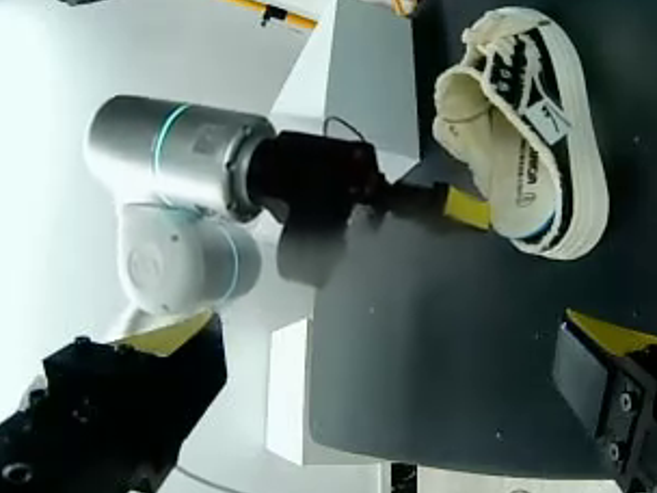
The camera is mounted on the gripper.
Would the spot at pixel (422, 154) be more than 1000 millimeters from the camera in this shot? nope
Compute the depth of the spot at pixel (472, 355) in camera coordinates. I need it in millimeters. 422
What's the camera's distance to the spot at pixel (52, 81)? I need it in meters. 1.603
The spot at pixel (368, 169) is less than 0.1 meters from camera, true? nope
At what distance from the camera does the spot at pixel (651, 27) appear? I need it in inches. 10.0
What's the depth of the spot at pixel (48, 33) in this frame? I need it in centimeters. 162.5
